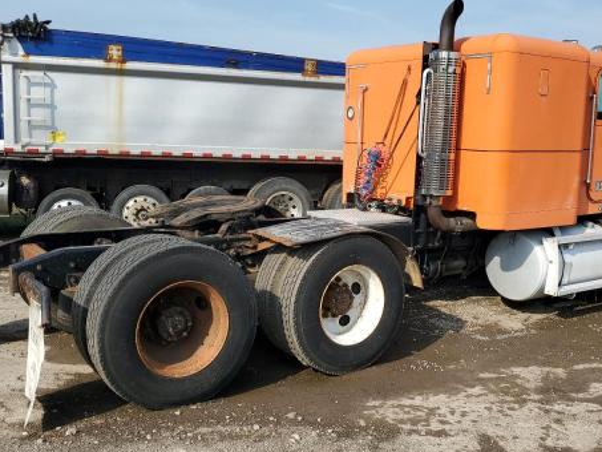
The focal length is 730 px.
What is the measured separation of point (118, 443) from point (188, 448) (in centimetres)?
40

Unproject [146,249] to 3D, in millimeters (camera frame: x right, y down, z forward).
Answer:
(-973, 147, 4688)

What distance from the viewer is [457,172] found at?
6789 millimetres

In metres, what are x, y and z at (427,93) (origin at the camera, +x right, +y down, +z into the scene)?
(1.13, -1.19, 6.54)

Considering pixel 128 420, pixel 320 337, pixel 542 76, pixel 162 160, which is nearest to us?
pixel 128 420

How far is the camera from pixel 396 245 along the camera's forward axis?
5900 millimetres

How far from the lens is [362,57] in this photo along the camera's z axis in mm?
7423

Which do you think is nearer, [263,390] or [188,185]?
[263,390]

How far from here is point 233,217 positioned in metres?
6.42

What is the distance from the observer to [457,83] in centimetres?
651

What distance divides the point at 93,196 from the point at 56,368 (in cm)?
669

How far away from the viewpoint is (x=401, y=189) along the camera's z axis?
6982mm

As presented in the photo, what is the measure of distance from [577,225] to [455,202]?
5.78 ft

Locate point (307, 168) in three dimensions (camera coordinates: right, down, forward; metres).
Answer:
(0.12, -1.02, 12.98)

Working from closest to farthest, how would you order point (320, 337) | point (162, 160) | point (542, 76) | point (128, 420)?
point (128, 420), point (320, 337), point (542, 76), point (162, 160)

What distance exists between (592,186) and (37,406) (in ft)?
18.5

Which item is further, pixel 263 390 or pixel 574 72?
pixel 574 72

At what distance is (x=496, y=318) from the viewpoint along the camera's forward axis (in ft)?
24.6

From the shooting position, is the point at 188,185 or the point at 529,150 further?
the point at 188,185

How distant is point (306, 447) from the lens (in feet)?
14.2

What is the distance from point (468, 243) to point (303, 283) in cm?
276

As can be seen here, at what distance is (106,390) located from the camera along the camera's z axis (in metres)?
5.12

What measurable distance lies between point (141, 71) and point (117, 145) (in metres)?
1.20
